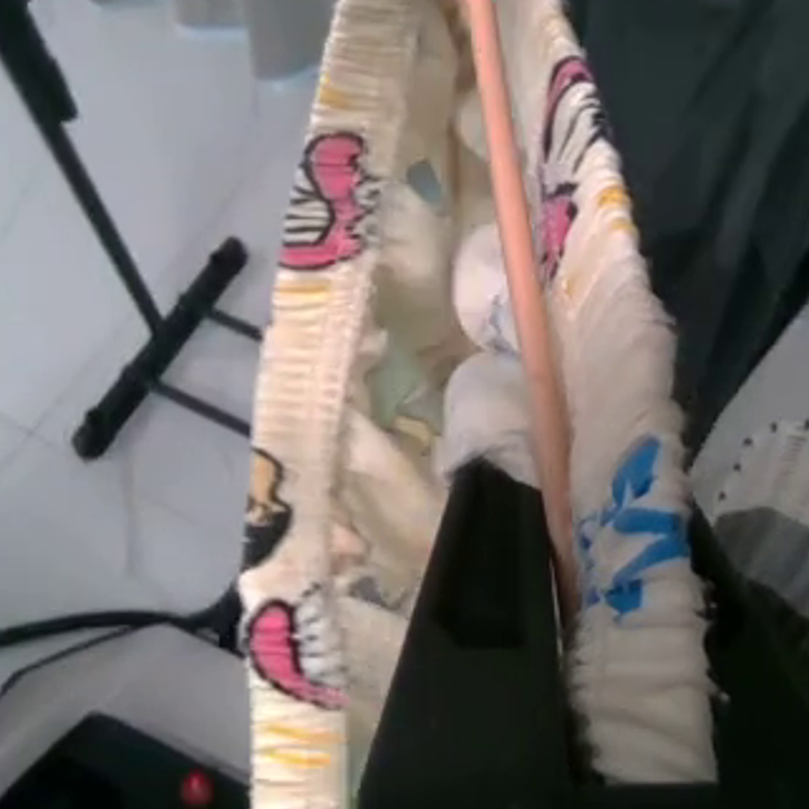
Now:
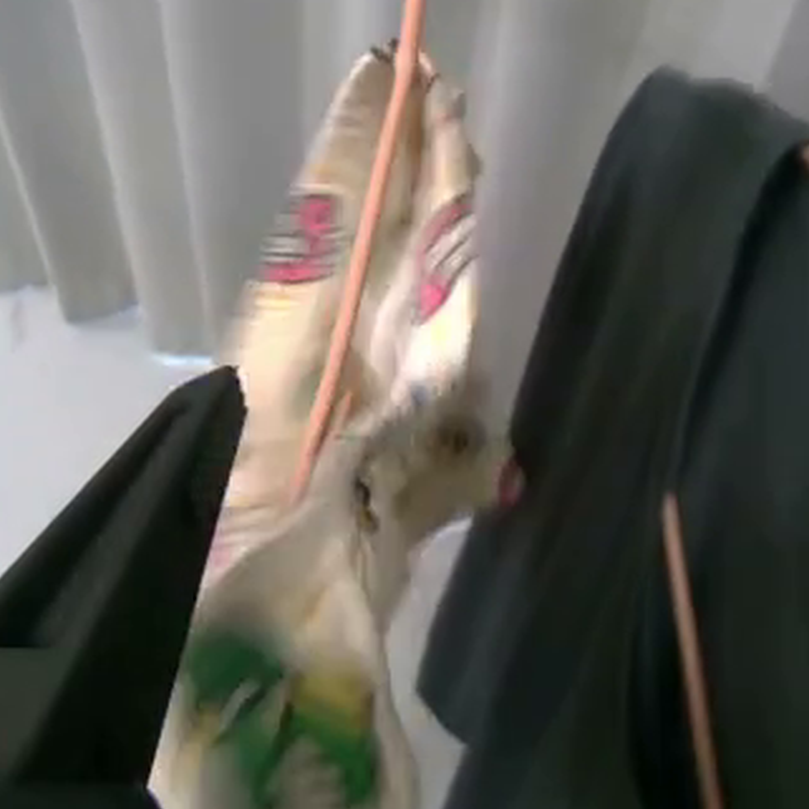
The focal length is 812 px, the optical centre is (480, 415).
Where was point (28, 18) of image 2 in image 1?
out of view
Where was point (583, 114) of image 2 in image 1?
out of view
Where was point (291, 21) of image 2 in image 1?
out of view
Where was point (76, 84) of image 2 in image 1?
out of view
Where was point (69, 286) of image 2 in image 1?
out of view
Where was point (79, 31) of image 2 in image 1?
out of view
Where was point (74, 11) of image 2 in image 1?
out of view
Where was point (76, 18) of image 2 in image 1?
out of view
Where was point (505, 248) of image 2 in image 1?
out of view
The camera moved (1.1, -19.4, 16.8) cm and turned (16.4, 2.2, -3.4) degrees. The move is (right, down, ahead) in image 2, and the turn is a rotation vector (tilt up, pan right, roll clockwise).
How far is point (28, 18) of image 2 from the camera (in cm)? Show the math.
In image 1: out of view, so can't triangulate
Depth ≈ 108.3 cm
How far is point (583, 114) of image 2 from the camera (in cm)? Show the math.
In image 1: out of view, so can't triangulate
Depth ≈ 81.9 cm
